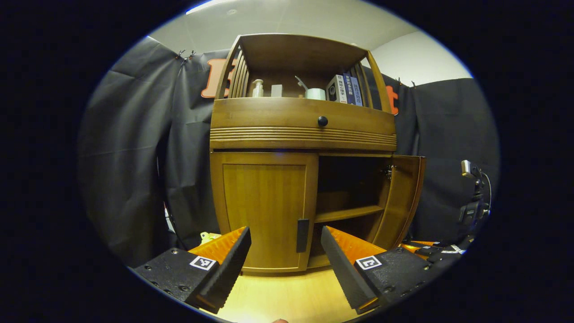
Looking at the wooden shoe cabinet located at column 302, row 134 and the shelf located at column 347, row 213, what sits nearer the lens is the wooden shoe cabinet.
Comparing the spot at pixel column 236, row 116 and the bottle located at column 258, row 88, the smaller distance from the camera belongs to the spot at pixel column 236, row 116.
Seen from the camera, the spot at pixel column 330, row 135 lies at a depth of 33.4 cm.
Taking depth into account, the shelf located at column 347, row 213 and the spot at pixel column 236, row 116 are 45.0 cm apart.
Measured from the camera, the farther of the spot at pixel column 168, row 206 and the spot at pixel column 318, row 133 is the spot at pixel column 168, row 206.
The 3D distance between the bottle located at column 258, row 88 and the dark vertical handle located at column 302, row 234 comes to 64.6 cm.
